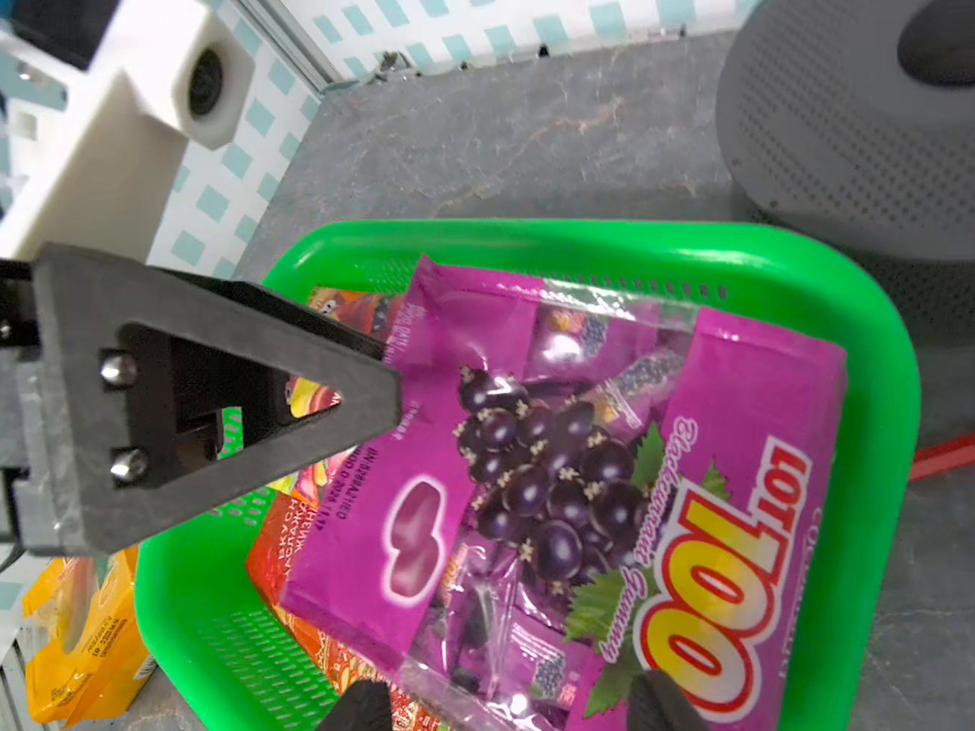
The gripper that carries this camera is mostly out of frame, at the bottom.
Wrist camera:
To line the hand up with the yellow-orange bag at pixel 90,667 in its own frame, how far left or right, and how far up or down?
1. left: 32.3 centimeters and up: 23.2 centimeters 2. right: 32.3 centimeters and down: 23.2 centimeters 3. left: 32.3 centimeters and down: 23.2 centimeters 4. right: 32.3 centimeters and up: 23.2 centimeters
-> 3. left: 32.3 centimeters and down: 23.2 centimeters
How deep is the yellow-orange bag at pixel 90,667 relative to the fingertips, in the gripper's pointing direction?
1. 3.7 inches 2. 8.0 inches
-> 2. 8.0 inches
